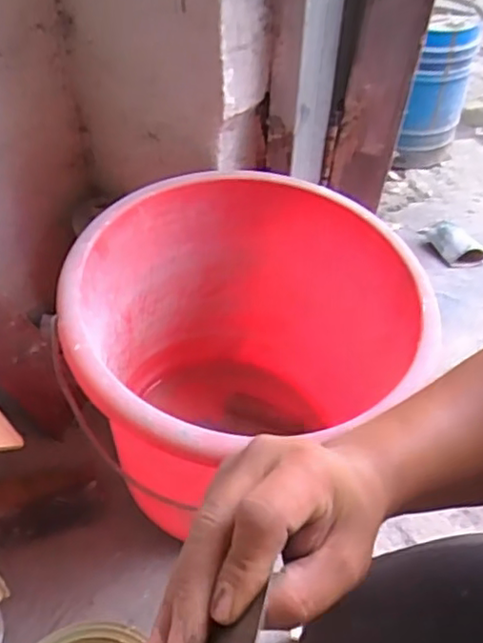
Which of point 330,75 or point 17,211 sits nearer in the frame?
point 330,75

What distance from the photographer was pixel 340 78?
2.613 ft

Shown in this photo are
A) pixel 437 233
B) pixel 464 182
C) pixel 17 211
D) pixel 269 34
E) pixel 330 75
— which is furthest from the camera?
pixel 464 182

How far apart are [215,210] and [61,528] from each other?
0.443 metres

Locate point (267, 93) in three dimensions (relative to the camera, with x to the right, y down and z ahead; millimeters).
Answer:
(31, -271, 767)

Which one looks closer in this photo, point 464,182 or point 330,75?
point 330,75

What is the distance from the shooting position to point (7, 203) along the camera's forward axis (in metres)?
0.875

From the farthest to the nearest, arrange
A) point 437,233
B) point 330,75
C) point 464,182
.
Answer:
1. point 464,182
2. point 437,233
3. point 330,75

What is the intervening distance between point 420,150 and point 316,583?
5.703 ft

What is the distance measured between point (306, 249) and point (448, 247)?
0.720 meters

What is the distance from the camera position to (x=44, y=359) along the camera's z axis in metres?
0.882

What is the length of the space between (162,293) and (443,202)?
1.140 m

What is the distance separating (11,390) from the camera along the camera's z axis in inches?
32.82

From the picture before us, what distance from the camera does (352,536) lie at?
28.2 centimetres

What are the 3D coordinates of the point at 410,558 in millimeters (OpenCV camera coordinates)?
(130, 184, 493)

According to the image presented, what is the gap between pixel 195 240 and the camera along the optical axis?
0.804 m

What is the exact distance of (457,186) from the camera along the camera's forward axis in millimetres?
1836

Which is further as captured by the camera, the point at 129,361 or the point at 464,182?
the point at 464,182

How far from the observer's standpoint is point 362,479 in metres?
0.301

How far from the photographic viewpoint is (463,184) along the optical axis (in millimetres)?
1845

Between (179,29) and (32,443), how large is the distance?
55.5cm

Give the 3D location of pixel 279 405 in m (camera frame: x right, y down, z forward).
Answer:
(0.055, 0.121, 0.925)

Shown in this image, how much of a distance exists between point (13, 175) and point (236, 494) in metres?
0.719
